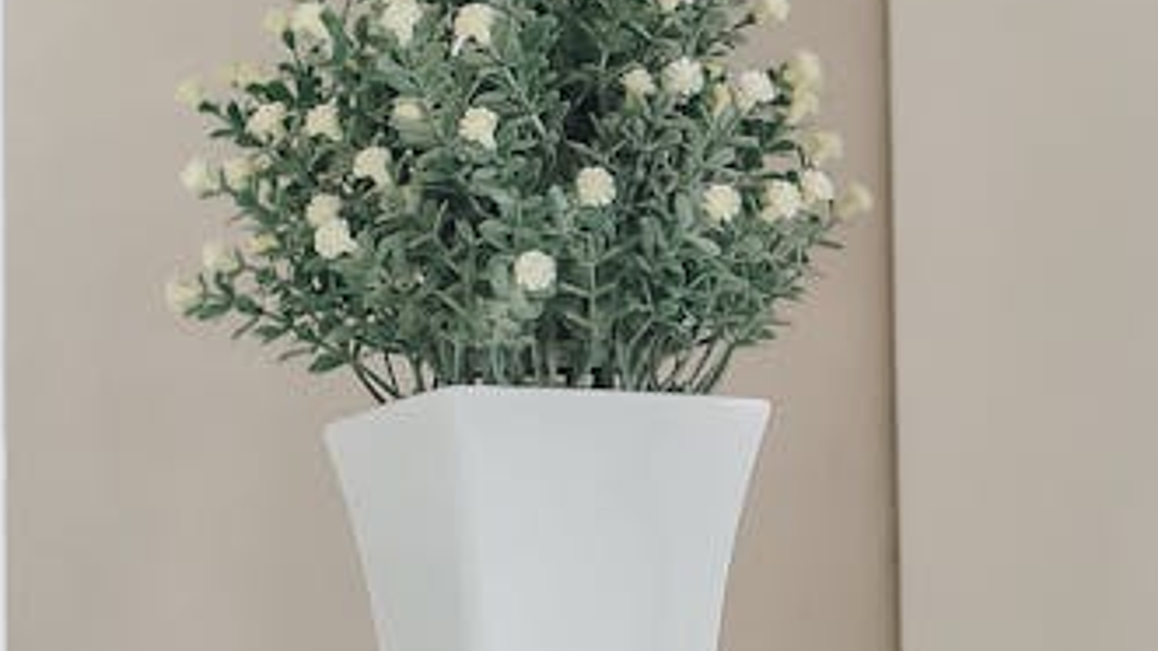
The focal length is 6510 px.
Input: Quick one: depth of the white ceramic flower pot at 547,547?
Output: 1.42 m
